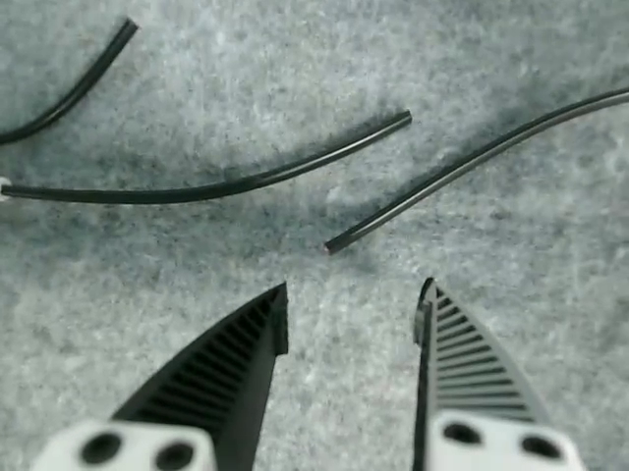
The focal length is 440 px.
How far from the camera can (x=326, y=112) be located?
0.462 ft

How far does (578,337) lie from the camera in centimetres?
14.7

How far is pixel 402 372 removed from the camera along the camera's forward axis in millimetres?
149

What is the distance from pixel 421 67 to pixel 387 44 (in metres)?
0.013

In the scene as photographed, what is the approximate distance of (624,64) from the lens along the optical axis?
13.9cm

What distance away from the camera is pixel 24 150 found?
0.143m

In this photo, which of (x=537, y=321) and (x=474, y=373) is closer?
(x=474, y=373)

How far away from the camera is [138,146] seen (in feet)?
0.467

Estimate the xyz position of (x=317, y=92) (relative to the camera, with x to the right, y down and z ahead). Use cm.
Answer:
(0.1, -4.5, 14.0)

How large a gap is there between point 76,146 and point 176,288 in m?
0.055

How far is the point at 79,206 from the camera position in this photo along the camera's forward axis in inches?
5.68

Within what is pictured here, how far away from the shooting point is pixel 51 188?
0.458 ft

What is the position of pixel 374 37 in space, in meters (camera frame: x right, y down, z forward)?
(0.019, -0.061, 0.138)

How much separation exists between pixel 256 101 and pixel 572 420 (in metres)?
0.150

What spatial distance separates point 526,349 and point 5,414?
178 mm

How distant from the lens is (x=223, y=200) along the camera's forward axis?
0.473 feet

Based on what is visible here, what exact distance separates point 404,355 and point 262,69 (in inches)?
4.08

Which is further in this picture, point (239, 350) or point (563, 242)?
point (563, 242)

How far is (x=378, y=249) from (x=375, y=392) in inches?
1.91

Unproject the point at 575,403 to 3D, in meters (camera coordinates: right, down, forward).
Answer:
(0.088, 0.057, 0.151)

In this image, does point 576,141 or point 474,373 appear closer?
point 474,373
